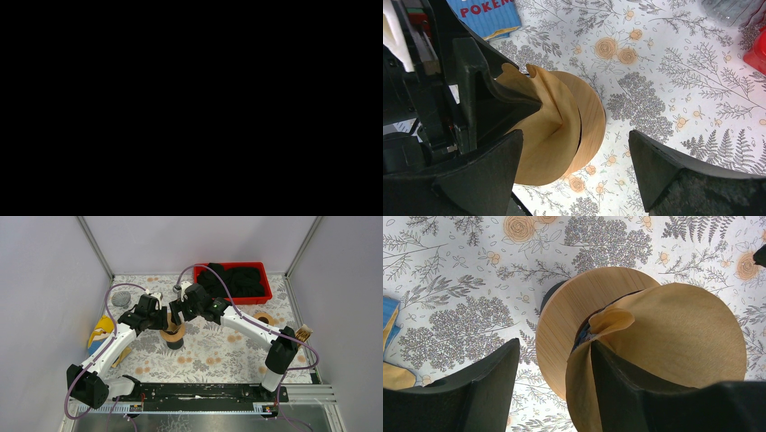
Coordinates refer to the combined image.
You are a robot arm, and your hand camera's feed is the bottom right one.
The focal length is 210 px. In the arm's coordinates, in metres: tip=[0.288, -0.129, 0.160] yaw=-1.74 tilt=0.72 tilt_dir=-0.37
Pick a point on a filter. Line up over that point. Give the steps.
Filter: pixel (682, 338)
Spot straight below the gripper: (553, 339)
Offset right in the image: about 0.076 m
Offset up in the image: about 0.009 m
Image right, in the arm's axes = (cos(yaw), sin(yaw)) = (cos(-1.74), sin(-1.74)) = (-0.168, -0.986)
Image up, in the arm's axes = (-sin(yaw), cos(yaw)) = (0.986, -0.168)
Move = offset right * image right + offset up * image up = 0.076 * (-0.168, -0.986) + 0.009 * (0.986, -0.168) = (-0.004, -0.076) m
New position = tip + move = (0.288, -0.129) + (-0.004, -0.076) = (0.284, -0.205) m
Length of the move = sqrt((-0.004)^2 + (-0.076)^2) = 0.076 m
Lined up already (within 0.02 m)? 0.076 >= 0.02, so no
